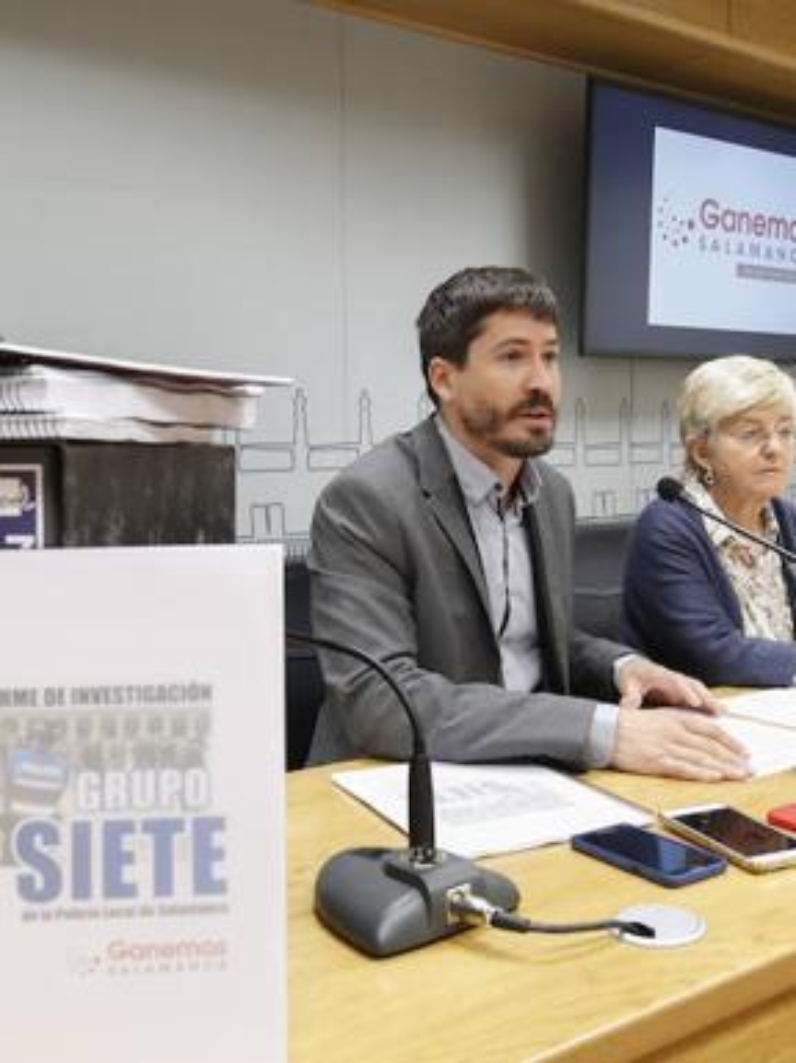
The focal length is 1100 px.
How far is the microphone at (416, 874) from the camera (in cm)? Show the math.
Edges: (286, 633), (460, 932)
True span across the line of sight ~ 23.5 cm
Span in the image = sqrt((460 - 286)**2 + (932 - 633)**2) = 346 px
Distance from the camera = focal length * true span / span in the image = 1100 * 23.5 / 346 = 74.7 cm
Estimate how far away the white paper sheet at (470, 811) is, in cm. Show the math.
Edges: (359, 803), (647, 815)
True span across the line of sight ~ 27.1 cm
Span in the image = sqrt((647 - 359)**2 + (815 - 803)**2) = 288 px
Distance from the camera = focal length * true span / span in the image = 1100 * 27.1 / 288 = 103.5 cm
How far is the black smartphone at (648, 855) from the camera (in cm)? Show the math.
Edges: (570, 840), (726, 868)
True span across the line of sight ~ 12.7 cm
Span in the image = sqrt((726 - 570)**2 + (868 - 840)**2) = 158 px
Distance from the camera = focal length * true span / span in the image = 1100 * 12.7 / 158 = 88.4 cm
